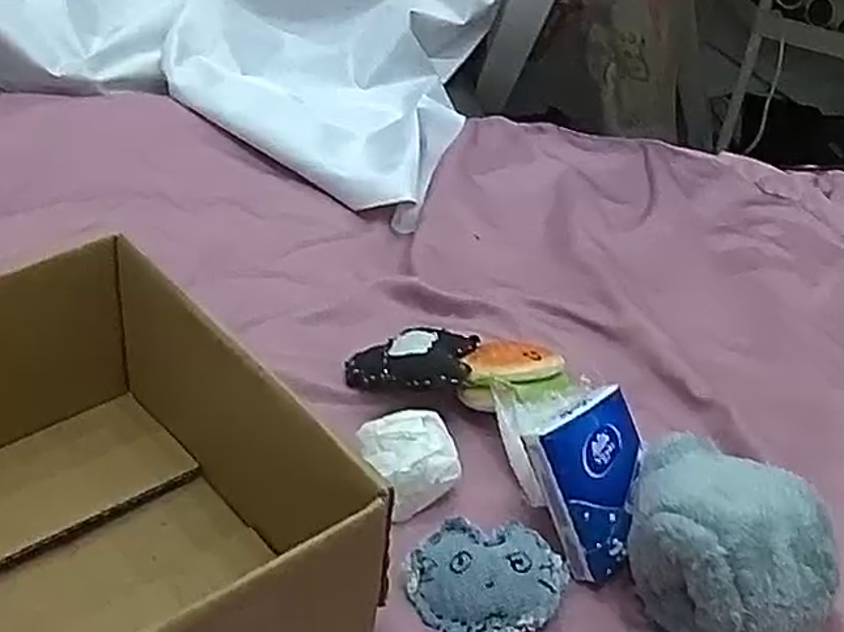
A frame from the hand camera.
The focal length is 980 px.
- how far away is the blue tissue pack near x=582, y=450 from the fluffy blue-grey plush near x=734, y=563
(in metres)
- 0.085 metres
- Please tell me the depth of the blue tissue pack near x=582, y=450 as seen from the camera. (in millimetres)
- 399 millimetres.
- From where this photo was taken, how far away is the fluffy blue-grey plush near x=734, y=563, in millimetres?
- It's about 340 millimetres away.
